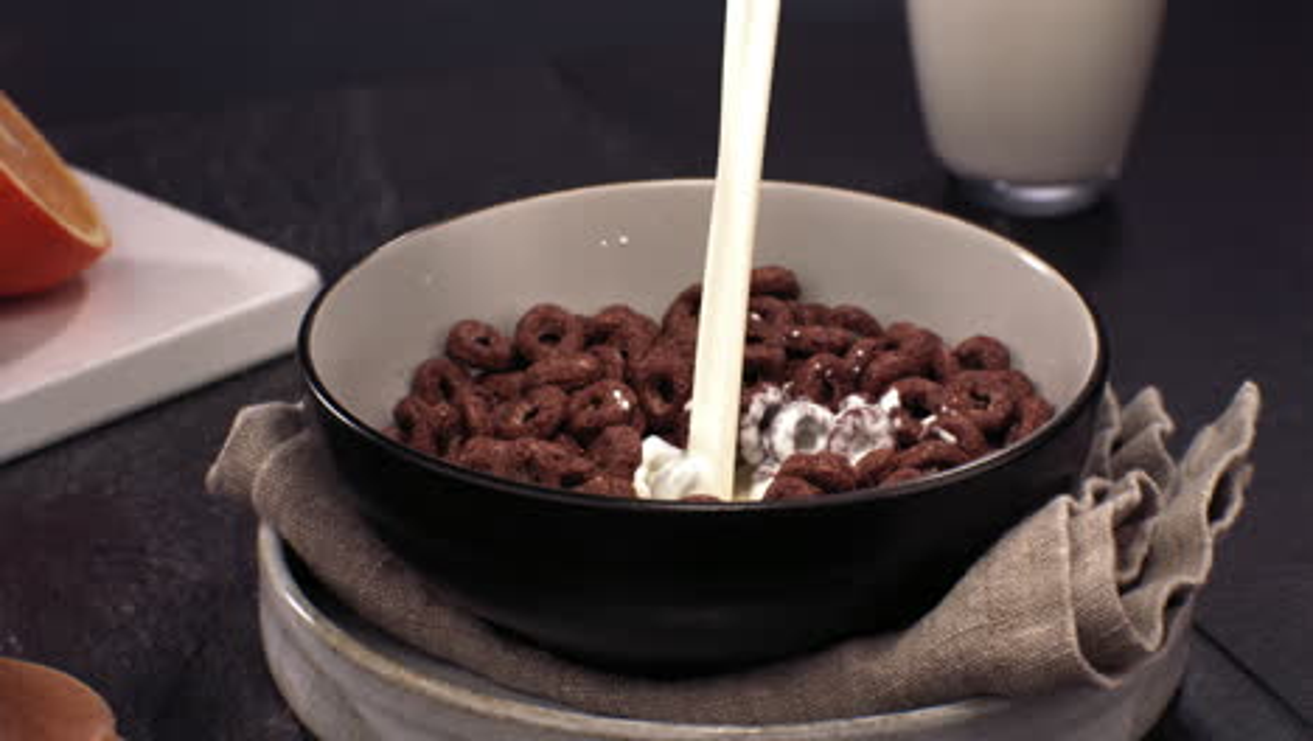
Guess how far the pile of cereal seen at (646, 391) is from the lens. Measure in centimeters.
53.3 cm.
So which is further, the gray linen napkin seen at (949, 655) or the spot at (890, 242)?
It would be the spot at (890, 242).
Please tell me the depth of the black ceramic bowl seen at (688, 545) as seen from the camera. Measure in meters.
Looks like 0.443 m.
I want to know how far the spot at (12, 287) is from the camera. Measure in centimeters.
Roughly 66.1 cm from the viewpoint.
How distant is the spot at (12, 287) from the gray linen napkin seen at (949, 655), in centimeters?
Looks like 30.8 cm.
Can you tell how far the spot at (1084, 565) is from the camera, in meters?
Maybe 0.465 m.
